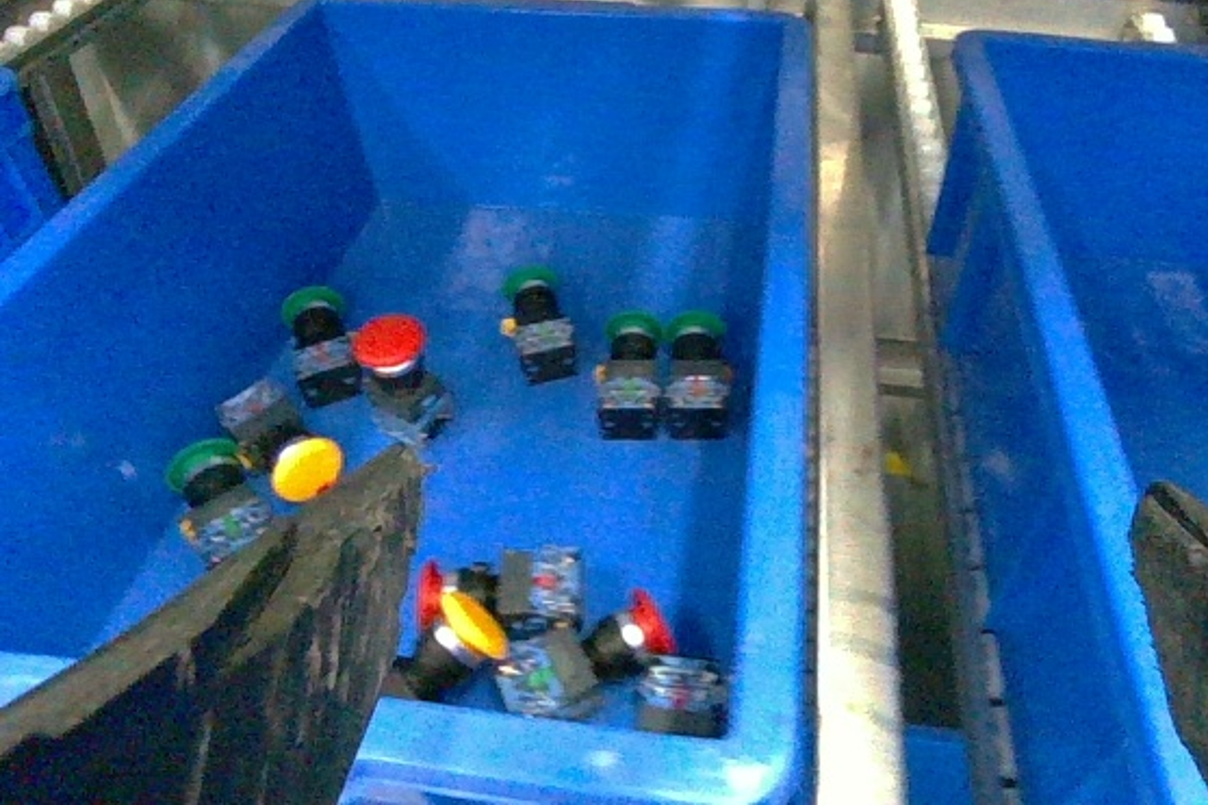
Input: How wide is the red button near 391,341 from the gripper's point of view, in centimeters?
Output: 4.1 centimeters or so.
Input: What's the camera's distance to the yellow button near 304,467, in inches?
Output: That's 18.6 inches.
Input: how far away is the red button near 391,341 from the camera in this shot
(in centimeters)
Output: It's about 51.2 centimeters away.
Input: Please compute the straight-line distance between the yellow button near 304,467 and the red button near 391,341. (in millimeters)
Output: 85 millimeters or so.
